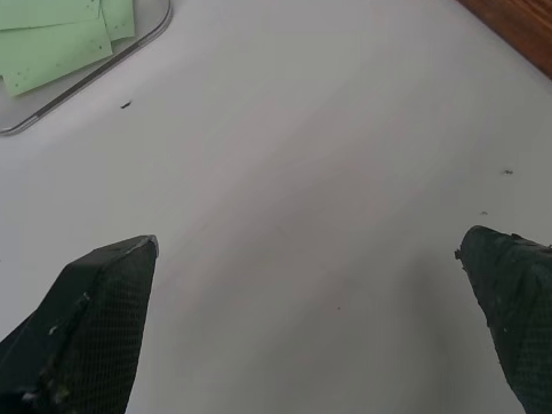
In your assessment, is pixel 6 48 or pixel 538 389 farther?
pixel 6 48

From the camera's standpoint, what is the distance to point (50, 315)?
6.4 centimetres

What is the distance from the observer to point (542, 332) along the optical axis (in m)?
0.072

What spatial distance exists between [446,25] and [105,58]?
0.137m

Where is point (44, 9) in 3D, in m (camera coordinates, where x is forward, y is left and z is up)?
(0.203, 0.106, 0.091)

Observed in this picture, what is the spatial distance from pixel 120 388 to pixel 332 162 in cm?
9.9

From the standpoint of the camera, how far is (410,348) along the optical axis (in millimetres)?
120

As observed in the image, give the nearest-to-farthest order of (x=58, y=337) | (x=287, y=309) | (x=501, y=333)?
(x=58, y=337) → (x=501, y=333) → (x=287, y=309)

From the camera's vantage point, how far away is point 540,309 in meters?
0.073

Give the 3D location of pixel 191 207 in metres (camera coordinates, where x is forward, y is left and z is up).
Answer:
(0.155, 0.029, 0.000)

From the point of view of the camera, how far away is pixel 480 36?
161mm

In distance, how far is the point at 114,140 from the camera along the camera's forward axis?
0.173 metres

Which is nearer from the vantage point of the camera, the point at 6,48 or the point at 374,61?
the point at 374,61

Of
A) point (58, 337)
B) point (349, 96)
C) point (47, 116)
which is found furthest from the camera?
point (47, 116)

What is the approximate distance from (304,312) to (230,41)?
0.363 ft

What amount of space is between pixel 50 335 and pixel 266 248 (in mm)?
87

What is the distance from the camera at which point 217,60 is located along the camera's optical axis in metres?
0.176

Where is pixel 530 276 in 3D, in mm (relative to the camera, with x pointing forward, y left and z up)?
(75, -43, -12)

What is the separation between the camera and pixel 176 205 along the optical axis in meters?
0.156

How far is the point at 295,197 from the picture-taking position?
0.149m

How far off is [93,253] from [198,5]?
0.462 ft

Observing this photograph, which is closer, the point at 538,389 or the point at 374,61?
the point at 538,389

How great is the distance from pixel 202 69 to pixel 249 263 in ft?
0.270
